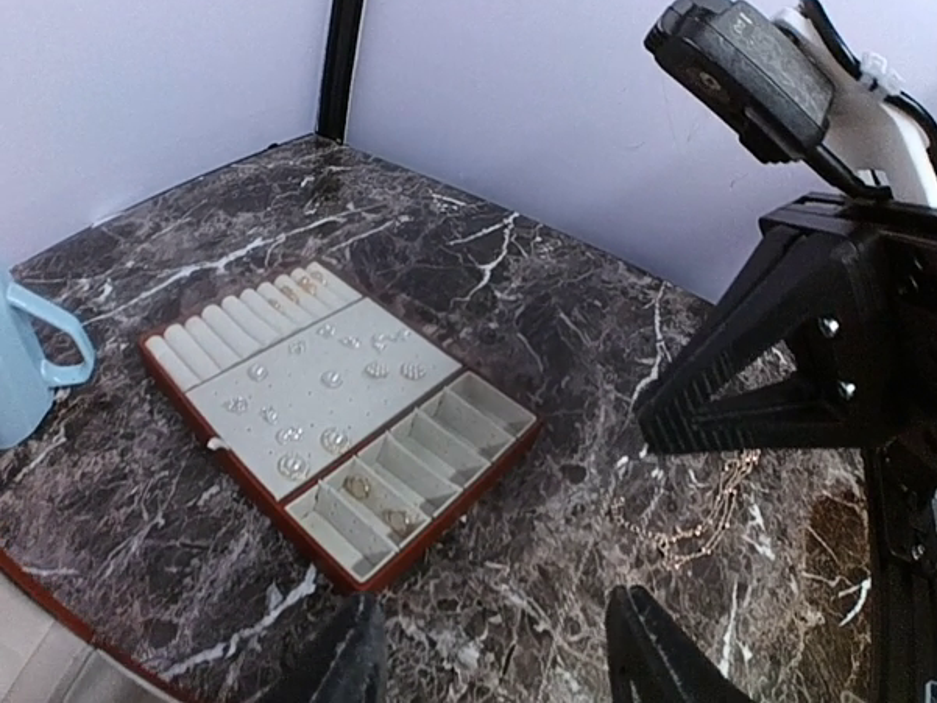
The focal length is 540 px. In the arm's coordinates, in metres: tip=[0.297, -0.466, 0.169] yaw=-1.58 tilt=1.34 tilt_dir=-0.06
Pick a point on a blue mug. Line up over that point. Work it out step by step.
Blue mug: pixel (28, 379)
Where the gripper would land: below the image
Gap right in the image ≈ -0.246 m
Gap up in the image ≈ 0.123 m
Image right, in the arm's axes = (cos(yaw), sin(yaw)) = (cos(-1.58), sin(-1.58)) = (-0.009, -1.000)
Image up, in the arm's axes = (-sin(yaw), cos(yaw)) = (1.000, -0.009)
Move = gap right × image right + gap up × image up = -0.246 × (-0.009, -1.000) + 0.123 × (1.000, -0.009) = (0.125, 0.245) m
Goal = tip + move = (0.297, -0.466) + (0.125, 0.245) = (0.422, -0.221) m
Distance to move = √(0.125² + 0.245²) = 0.275 m
Already lined up (within 0.02 m)? 0.275 ≥ 0.02, so no
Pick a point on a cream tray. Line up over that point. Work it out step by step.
Cream tray: pixel (359, 434)
Where the gripper would land: below the image
Gap right in the image ≈ -0.045 m
Gap up in the image ≈ 0.147 m
Image right, in the arm's axes = (cos(yaw), sin(yaw)) = (cos(-1.58), sin(-1.58)) = (-0.009, -1.000)
Image up, in the arm's axes = (-sin(yaw), cos(yaw)) = (1.000, -0.009)
Move = gap right × image right + gap up × image up = -0.045 × (-0.009, -1.000) + 0.147 × (1.000, -0.009) = (0.147, 0.044) m
Goal = tip + move = (0.297, -0.466) + (0.147, 0.044) = (0.444, -0.422) m
Distance to move = √(0.147² + 0.044²) = 0.153 m
Already lined up (within 0.02 m)? 0.153 ≥ 0.02, so no
